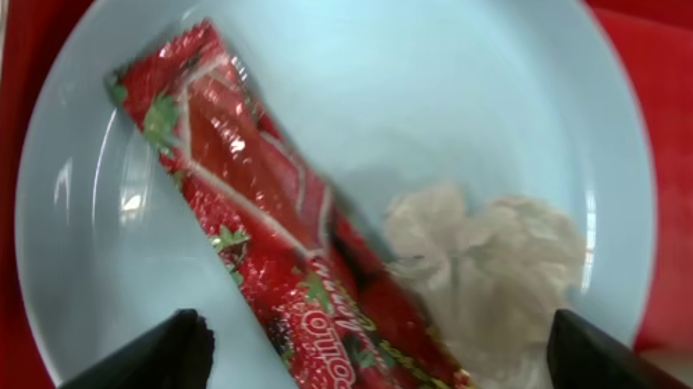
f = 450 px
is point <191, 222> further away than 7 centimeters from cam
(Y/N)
Y
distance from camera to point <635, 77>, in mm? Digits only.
191
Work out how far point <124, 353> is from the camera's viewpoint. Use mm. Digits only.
76
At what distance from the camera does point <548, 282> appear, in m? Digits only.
0.164
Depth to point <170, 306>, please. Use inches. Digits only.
5.5
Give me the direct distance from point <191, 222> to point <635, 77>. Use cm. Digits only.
19.4
